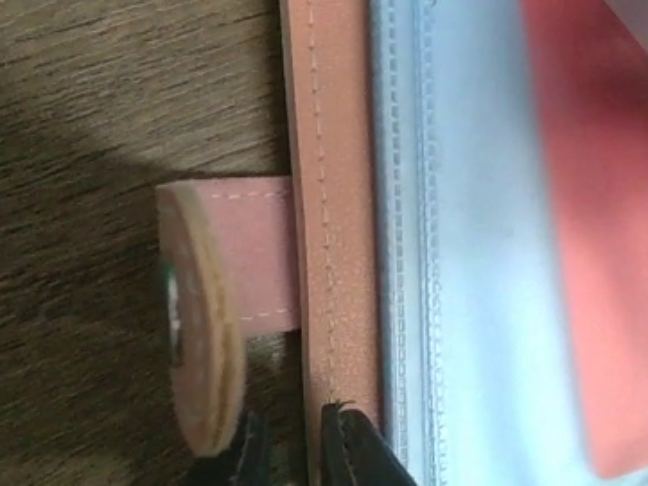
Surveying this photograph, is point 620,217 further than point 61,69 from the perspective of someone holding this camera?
Yes

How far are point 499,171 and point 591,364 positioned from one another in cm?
3.4

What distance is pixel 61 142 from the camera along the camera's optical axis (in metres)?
0.08

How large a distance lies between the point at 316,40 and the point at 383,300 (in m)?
0.04

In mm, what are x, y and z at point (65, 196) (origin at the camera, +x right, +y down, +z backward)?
(-32, -6, -85)

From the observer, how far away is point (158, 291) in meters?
0.09

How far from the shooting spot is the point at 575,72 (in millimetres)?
102

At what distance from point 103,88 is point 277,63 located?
2.4 centimetres

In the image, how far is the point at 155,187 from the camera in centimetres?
9.0

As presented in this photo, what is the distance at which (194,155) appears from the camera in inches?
3.62

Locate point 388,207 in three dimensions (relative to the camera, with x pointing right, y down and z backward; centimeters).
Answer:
(0.9, -0.5, -9.6)

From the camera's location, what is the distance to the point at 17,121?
8.2 centimetres

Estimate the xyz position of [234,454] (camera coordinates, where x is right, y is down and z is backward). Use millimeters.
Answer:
(-10, 24, -80)

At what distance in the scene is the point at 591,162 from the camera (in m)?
0.10

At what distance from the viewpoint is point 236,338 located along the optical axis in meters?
0.08

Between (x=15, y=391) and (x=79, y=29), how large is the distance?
0.04 metres

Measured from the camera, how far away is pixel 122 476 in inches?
3.61

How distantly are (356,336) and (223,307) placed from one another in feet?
0.07

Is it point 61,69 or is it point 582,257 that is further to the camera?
point 582,257
